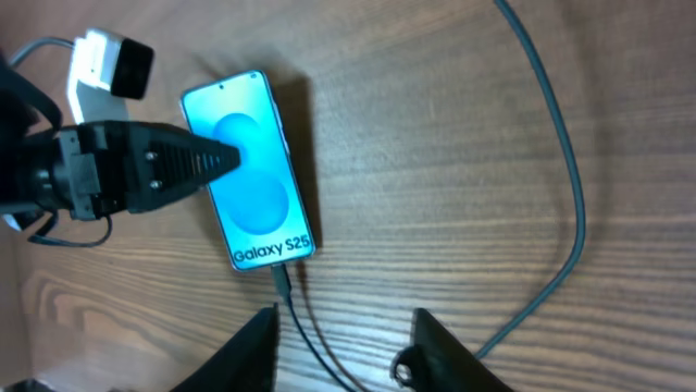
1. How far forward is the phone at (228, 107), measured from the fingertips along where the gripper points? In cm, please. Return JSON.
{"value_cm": 19.5}
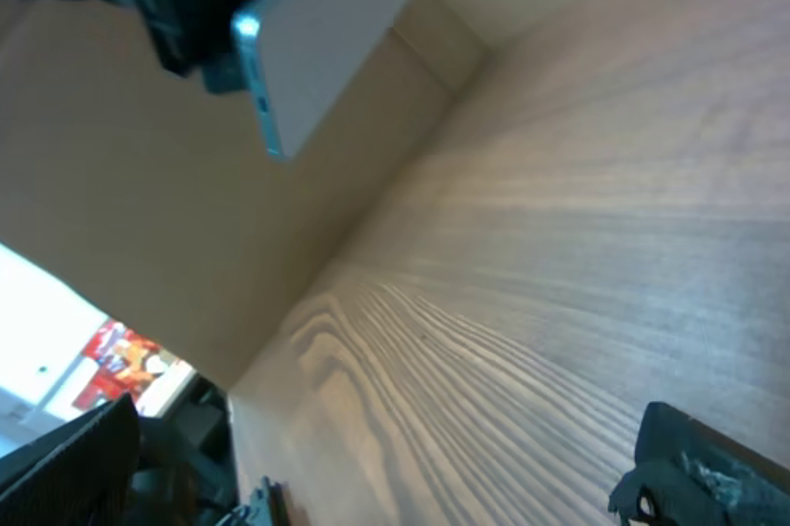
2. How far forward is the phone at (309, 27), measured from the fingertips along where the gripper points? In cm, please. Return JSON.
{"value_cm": 15.7}
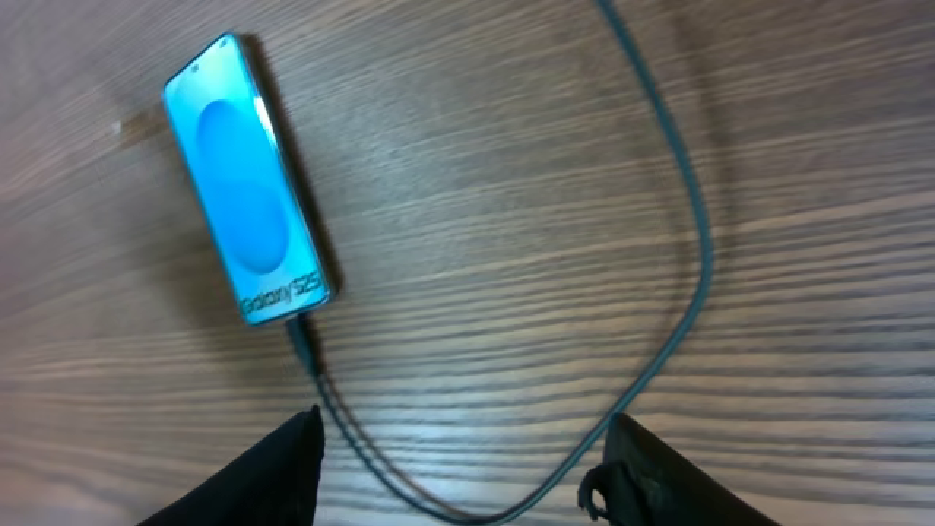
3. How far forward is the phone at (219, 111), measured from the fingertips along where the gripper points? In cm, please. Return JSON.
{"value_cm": 18.3}
